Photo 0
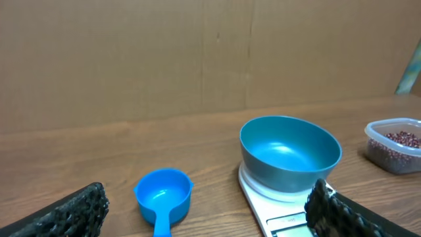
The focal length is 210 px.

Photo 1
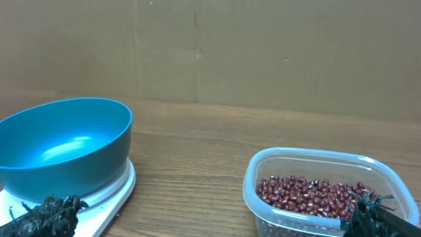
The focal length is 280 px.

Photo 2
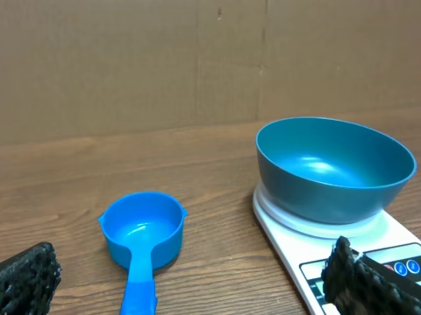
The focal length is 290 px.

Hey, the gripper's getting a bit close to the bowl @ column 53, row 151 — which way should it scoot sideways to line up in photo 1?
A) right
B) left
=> B) left
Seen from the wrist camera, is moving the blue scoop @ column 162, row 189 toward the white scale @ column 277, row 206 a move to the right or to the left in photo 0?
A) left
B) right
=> B) right
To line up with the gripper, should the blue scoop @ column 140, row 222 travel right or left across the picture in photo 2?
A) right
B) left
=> A) right
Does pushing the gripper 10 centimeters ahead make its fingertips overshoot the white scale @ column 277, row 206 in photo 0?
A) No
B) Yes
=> A) No
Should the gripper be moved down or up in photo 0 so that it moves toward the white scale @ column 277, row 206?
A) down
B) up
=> A) down
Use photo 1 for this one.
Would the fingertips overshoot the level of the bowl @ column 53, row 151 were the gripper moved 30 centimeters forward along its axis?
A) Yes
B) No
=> A) Yes
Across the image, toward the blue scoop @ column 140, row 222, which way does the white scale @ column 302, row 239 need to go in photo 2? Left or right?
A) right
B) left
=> B) left
